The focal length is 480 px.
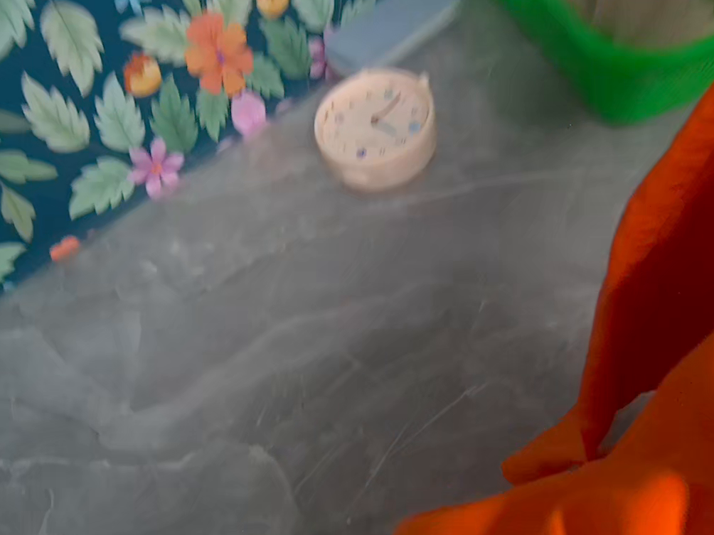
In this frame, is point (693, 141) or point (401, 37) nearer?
point (693, 141)

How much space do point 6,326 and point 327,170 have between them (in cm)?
35.4

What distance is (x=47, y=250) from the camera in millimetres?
571

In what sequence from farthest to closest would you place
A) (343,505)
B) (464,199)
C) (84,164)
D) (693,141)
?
1. (84,164)
2. (464,199)
3. (343,505)
4. (693,141)

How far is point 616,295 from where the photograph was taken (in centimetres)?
15.1

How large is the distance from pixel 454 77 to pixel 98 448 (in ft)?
1.62

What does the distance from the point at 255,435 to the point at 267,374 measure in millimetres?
49

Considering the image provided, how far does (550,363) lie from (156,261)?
393 mm

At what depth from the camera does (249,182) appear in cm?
54.2

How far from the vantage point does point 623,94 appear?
41.1 cm

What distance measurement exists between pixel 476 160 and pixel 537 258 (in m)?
0.12

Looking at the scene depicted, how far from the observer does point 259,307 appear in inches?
17.68

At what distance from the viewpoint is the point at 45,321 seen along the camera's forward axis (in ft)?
1.66

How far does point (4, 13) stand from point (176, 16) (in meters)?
0.14

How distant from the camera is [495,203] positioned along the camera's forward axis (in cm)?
44.5

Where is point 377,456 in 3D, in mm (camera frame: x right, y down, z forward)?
(16, 133, 349)

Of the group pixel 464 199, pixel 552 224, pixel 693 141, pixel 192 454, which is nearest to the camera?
pixel 693 141

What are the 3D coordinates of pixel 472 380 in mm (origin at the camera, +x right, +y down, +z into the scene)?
(91, 83, 360)

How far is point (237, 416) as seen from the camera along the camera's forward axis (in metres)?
0.40

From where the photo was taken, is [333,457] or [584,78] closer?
[333,457]

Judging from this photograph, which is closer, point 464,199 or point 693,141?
point 693,141

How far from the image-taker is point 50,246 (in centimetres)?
56.9

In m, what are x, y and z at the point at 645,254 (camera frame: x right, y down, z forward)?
(0.092, -0.004, 0.144)
